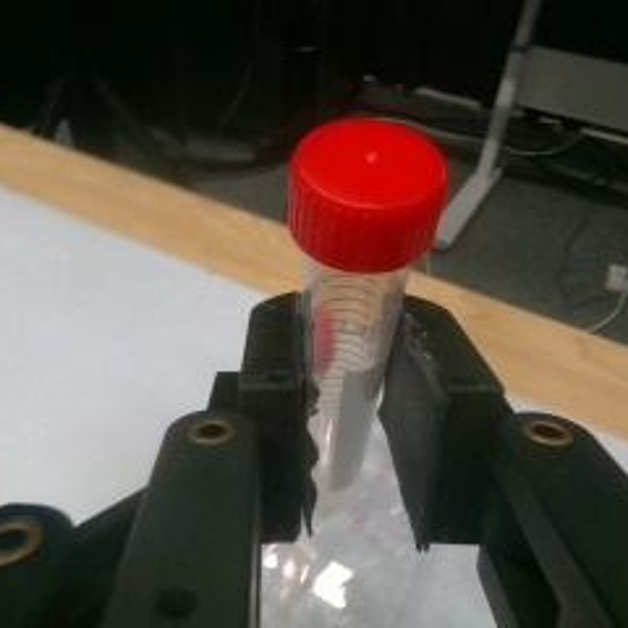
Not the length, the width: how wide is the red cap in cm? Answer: The red cap: about 1.6 cm.
